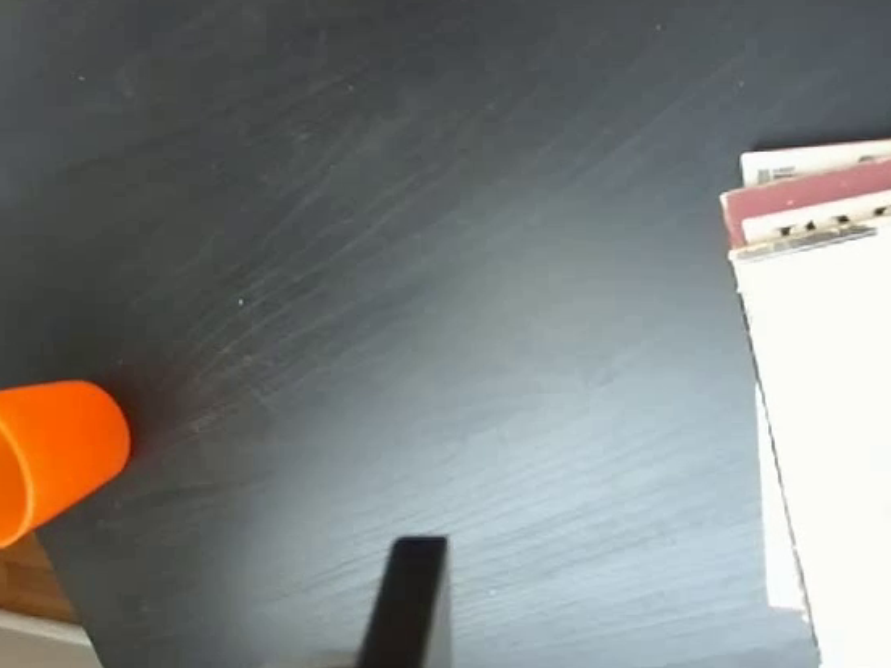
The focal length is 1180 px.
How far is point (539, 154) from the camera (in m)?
0.508
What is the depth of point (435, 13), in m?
0.508
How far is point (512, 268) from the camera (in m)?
0.529
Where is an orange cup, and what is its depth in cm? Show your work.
Location: (60, 449)
Edges: (12, 387), (32, 531)
Size in the image = √((32 - 12)² + (531 - 387)²) = 145 px
Physical size ≈ 7.4 cm
Depth = focal length · physical size / size in the image = 1180 · 7.4 / 145 = 60.2 cm
